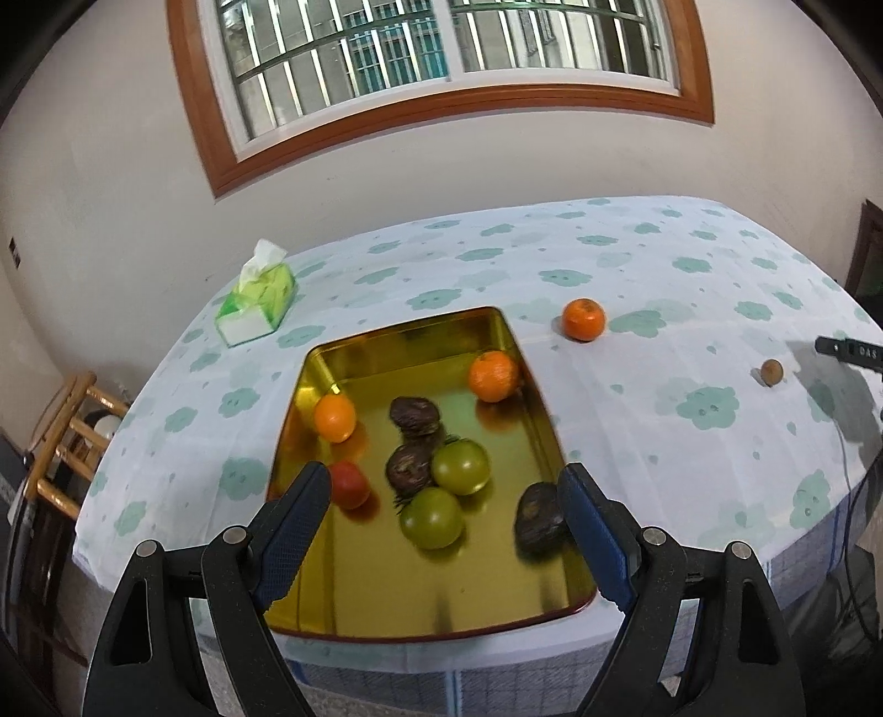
Prompt: If things can only be pushed leftward in the camera's view, which of the orange at (491,372) or the red tomato at (351,488) should be pushed to widen the gap between them?
Response: the red tomato

Prompt: Suppose the orange at (491,372) is centered in the frame; which way should the camera turn to center the green tissue pack instead, right or left?
Response: left

Prompt: To photograph it on a seamless paper sweep, which of the orange at (491,372) or the green tissue pack would need the longer sheet?
Response: the green tissue pack

Prompt: With only the camera's flash as light, would the orange at (491,372) receive more flash light than the green tissue pack?
Response: yes

Prompt: Would the red tomato at (351,488) need a longer hook than the green tissue pack to pull it in to the camera?
Response: no

Prompt: If both were equally far from the lens, would the orange at (491,372) block less of the view behind it than the green tissue pack?
Response: yes

